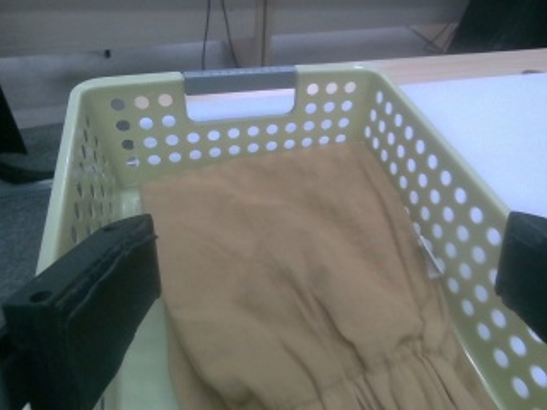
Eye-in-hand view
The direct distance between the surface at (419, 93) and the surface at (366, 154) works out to 18.7 cm.
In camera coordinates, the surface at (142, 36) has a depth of 130.7 cm.
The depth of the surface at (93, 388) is 6.8 cm.
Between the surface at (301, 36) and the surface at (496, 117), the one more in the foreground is the surface at (496, 117).
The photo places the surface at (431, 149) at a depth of 22.4 cm.
